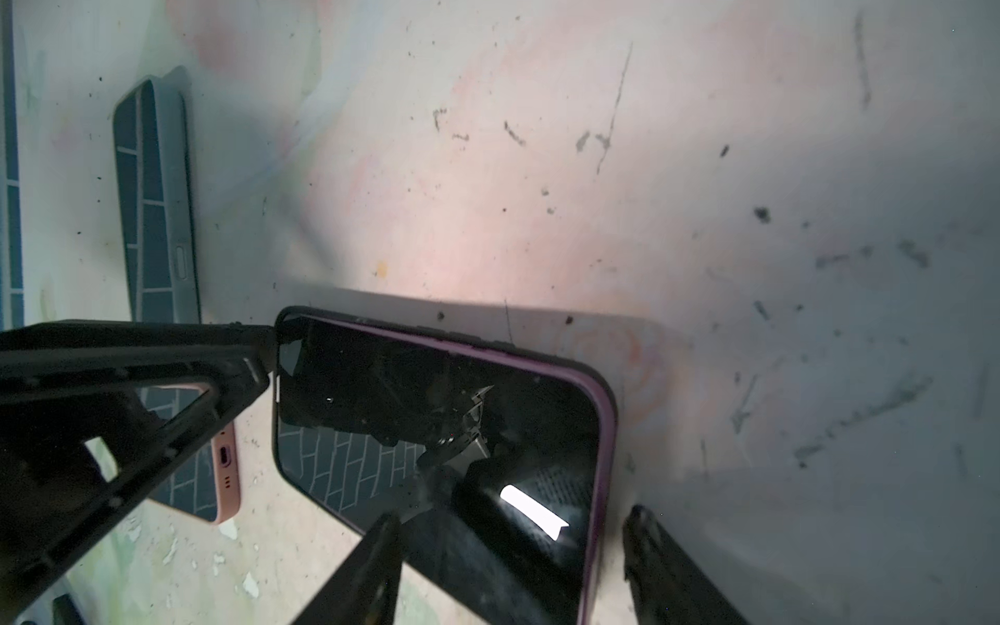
<question>Tell me how far into the scene the phone located at (460, 433) sits, measured from the camera.
A: 11.5 cm
B: 1.1 cm
C: 5.3 cm
D: 2.5 cm</question>
<answer>A</answer>
<question>From the wrist camera, does the phone located at (460, 433) show up left or right of the gripper?
A: right
B: left</question>
<answer>B</answer>
